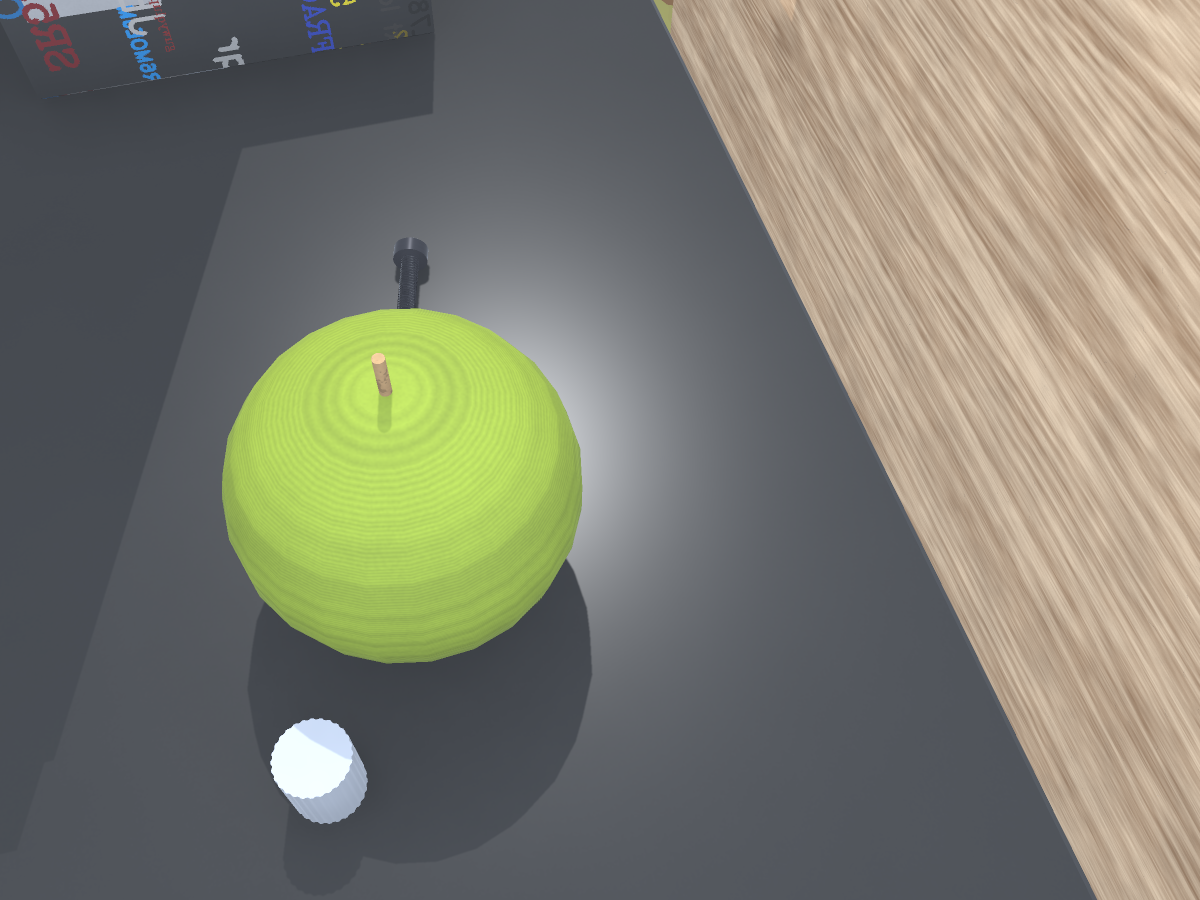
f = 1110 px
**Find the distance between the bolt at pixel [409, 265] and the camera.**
305 millimeters

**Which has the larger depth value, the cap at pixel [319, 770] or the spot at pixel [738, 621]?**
The spot at pixel [738, 621]

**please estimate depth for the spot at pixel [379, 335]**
217 millimeters

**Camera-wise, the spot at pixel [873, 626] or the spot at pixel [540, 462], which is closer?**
The spot at pixel [540, 462]

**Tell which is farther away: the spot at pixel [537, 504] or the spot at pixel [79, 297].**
The spot at pixel [79, 297]

